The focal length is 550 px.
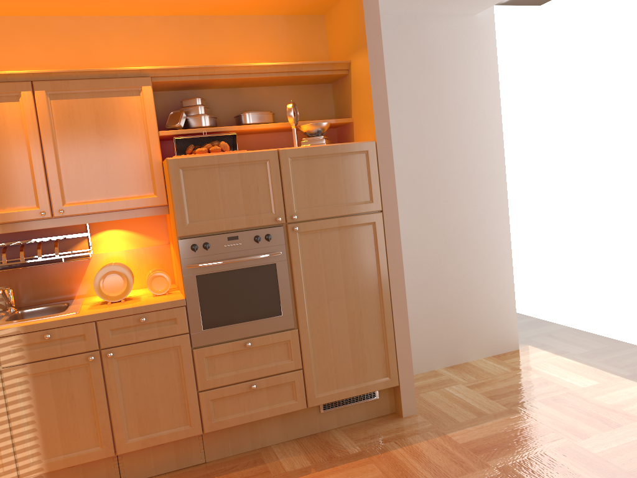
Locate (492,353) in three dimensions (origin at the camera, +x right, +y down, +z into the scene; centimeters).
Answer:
(137, 90, 433)

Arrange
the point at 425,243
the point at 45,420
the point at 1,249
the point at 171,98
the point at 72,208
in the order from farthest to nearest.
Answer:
1. the point at 425,243
2. the point at 171,98
3. the point at 1,249
4. the point at 72,208
5. the point at 45,420

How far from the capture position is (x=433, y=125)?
4.04 meters

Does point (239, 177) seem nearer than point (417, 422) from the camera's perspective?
Yes

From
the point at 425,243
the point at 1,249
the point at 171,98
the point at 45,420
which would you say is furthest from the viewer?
the point at 425,243

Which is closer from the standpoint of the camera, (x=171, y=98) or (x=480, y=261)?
(x=171, y=98)

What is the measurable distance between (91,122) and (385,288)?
1897 millimetres

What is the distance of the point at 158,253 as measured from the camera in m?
3.44

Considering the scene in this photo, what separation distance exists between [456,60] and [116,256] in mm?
2755

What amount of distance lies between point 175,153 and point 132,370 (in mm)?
1187

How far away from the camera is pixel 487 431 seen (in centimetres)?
311

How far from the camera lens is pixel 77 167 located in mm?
2963

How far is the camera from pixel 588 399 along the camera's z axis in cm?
338

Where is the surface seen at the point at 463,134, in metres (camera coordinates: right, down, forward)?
(1.09, -0.78, 4.12)

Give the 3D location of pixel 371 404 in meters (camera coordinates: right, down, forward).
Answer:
(0.33, 1.03, 3.42)

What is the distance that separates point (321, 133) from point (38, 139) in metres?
1.53

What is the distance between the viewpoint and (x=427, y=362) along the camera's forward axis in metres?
4.14

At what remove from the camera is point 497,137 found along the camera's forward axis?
13.9 feet

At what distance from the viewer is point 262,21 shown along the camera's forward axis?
3.57 m

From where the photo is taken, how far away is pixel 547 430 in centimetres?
305

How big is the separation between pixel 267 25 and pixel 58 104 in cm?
141

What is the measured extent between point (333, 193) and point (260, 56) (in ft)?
3.64

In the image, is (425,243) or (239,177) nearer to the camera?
(239,177)
